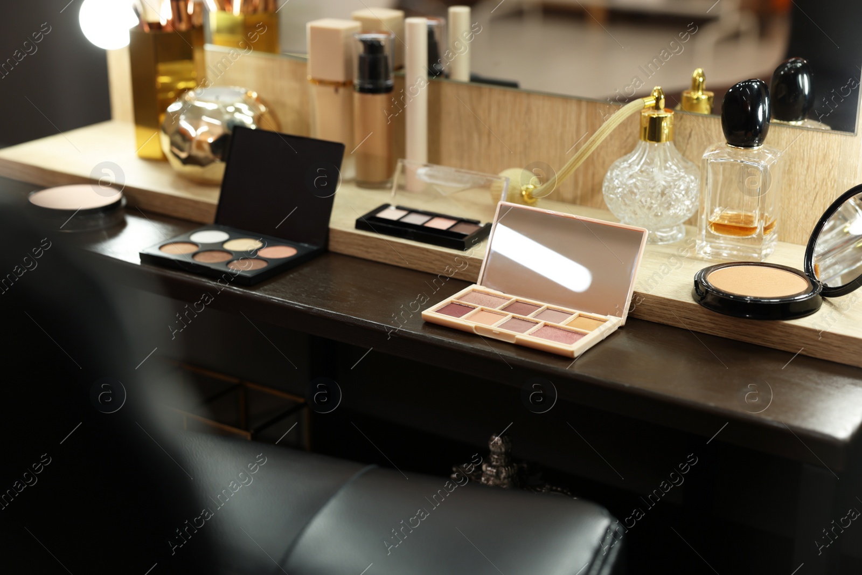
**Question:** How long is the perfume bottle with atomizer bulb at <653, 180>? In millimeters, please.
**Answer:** Best guess, 114 millimeters.

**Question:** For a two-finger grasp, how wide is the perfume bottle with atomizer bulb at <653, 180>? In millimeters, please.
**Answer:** 69 millimeters or so.

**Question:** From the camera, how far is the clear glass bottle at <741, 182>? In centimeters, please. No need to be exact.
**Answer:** It's about 96 centimeters away.

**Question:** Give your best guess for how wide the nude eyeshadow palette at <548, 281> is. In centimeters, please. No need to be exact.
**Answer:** That'd be about 11 centimeters.

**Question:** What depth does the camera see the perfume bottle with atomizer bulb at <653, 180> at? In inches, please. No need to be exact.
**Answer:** Maybe 39 inches.

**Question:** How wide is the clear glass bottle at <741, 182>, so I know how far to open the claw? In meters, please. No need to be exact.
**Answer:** Roughly 0.06 meters.

